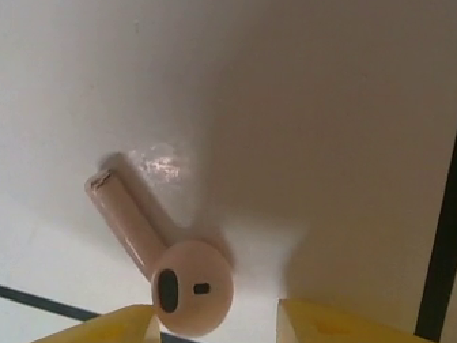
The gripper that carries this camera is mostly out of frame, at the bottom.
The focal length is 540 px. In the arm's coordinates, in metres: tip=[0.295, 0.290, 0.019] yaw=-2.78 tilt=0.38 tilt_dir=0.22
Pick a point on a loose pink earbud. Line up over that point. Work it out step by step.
Loose pink earbud: pixel (165, 263)
Spot straight below the gripper: (216, 330)
Gap right in the image ≈ -0.009 m
Gap up in the image ≈ 0.012 m
Image right, in the arm's axes = (cos(yaw), sin(yaw)) = (cos(-2.78), sin(-2.78)) = (-0.935, -0.354)
Image up, in the arm's axes = (-sin(yaw), cos(yaw)) = (0.354, -0.935)
Move = gap right · image right + gap up · image up = -0.009 · (-0.935, -0.354) + 0.012 · (0.354, -0.935) = (0.013, -0.008) m
New position = tip + move = (0.295, 0.290) + (0.013, -0.008) = (0.308, 0.282) m
Distance to move = √(0.013² + (-0.008)²) = 0.015 m
Lined up before the move (within 0.02 m)? 0.015 < 0.02, so yes
